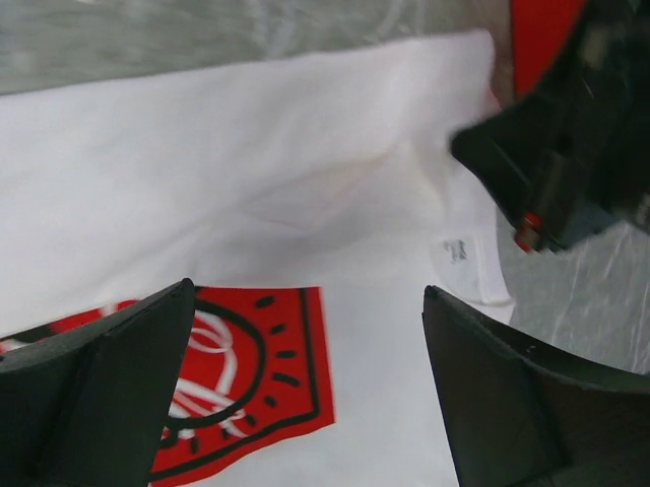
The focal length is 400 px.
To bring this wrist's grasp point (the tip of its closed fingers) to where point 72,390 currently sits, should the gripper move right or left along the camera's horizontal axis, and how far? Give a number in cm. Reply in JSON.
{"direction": "left", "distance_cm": 4.4}

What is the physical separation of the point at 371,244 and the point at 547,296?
0.203 m

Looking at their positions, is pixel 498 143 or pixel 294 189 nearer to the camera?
pixel 498 143

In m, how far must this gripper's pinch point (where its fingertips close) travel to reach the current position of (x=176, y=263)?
0.128

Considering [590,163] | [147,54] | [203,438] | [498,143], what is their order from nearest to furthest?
[590,163]
[498,143]
[147,54]
[203,438]

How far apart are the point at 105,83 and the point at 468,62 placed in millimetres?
255

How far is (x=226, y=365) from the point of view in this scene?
265 mm

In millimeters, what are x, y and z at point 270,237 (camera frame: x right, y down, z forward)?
(-35, -5, 266)

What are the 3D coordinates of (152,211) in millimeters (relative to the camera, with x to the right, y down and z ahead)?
(-102, -21, 236)

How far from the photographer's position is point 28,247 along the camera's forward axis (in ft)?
0.705

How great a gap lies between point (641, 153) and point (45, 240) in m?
0.275

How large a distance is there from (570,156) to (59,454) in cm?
17.3

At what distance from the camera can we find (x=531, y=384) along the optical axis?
71 millimetres

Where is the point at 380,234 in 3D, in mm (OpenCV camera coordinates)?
(42, -8, 297)

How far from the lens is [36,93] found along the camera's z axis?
0.207 m

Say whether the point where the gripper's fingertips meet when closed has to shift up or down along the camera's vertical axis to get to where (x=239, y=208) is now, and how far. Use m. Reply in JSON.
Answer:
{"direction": "up", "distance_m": 0.042}

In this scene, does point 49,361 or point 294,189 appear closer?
point 49,361

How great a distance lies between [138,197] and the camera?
0.762ft

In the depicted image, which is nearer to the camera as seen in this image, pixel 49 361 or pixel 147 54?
pixel 49 361

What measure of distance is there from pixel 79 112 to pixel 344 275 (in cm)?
19.2

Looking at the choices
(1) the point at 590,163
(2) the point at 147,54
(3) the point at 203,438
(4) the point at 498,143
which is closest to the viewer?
(1) the point at 590,163

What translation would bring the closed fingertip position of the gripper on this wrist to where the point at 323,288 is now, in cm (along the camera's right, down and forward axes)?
(0.6, 1.3, 13.6)

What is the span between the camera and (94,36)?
21.3 centimetres

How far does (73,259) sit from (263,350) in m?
0.129

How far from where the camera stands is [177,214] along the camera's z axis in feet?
0.792

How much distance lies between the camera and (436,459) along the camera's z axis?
351 millimetres

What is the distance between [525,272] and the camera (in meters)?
0.361
